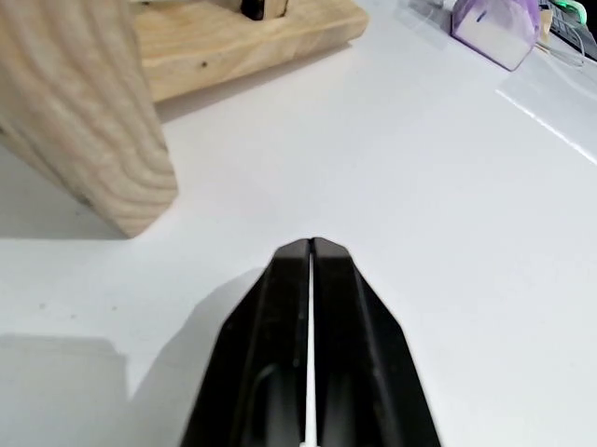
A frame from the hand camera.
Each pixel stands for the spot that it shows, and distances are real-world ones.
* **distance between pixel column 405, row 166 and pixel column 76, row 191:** 16 cm
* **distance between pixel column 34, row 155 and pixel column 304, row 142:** 11 cm
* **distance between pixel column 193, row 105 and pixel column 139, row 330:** 11 cm
